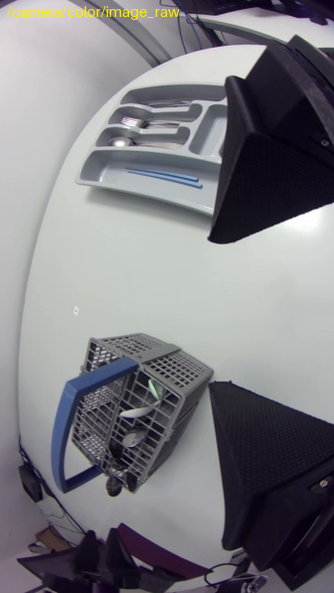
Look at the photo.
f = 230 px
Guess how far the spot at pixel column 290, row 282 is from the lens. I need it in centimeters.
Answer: Around 27.7 cm
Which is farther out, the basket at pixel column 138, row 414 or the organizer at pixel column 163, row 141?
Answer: The organizer
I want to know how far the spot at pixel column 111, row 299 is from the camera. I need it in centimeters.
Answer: Around 42.6 cm
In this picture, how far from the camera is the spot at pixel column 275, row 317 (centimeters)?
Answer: Around 28.6 cm
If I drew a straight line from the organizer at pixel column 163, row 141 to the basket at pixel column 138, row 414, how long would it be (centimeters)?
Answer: Around 46.4 cm
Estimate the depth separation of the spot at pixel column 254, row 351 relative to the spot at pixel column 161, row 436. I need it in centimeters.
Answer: Around 7.0 cm
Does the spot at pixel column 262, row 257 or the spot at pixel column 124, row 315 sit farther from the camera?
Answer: The spot at pixel column 124, row 315
